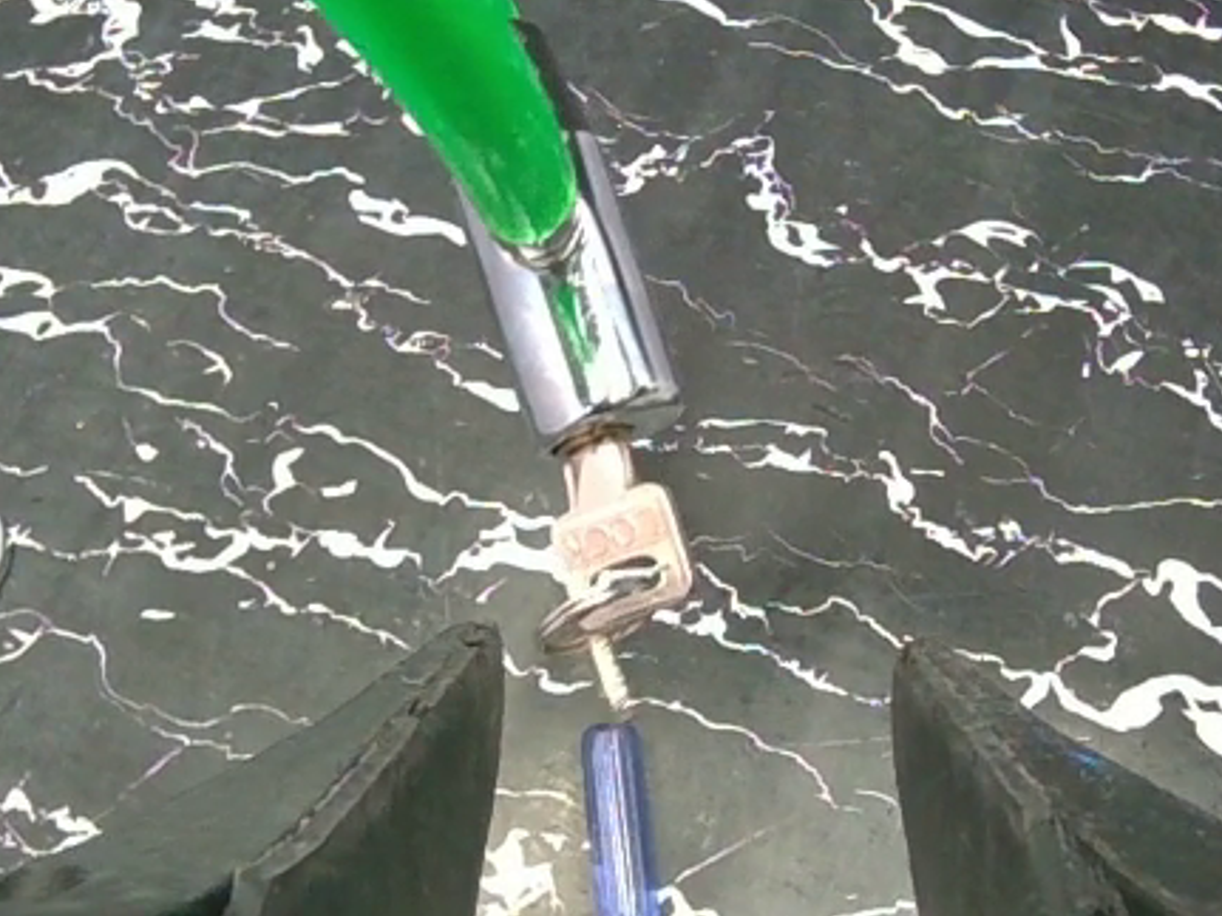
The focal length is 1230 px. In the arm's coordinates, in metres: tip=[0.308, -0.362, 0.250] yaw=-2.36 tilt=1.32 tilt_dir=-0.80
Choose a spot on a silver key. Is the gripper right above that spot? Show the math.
Silver key: at (616, 560)
Where the gripper would land: (661, 900)
Error right in the image ~ -0.009 m
Error up in the image ~ 0.013 m
Image right, in the arm's axes = (cos(yaw), sin(yaw)) = (cos(-2.36), sin(-2.36)) = (-0.710, -0.704)
Image up, in the arm's axes = (-sin(yaw), cos(yaw)) = (0.704, -0.710)
Move = error right * image right + error up * image up = -0.009 * (-0.710, -0.704) + 0.013 * (0.704, -0.710) = (0.016, -0.003) m
New position = tip + move = (0.308, -0.362) + (0.016, -0.003) = (0.324, -0.365) m
Distance to move = sqrt(0.016**2 + (-0.003)**2) = 0.016 m
Lined up (within 0.02 m)? 0.016 < 0.02, so yes
